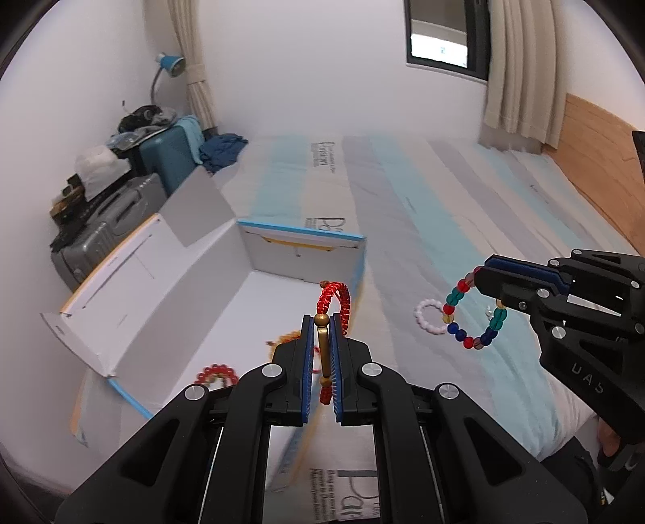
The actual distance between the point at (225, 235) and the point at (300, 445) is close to 33 cm.
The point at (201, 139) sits 94 cm from the camera.
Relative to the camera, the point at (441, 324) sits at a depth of 37 cm.
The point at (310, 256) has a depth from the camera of 41 cm.
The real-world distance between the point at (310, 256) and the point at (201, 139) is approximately 93 cm.
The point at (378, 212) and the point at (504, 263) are 55 cm apart.
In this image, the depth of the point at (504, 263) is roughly 12 cm.
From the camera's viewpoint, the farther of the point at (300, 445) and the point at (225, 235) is the point at (225, 235).
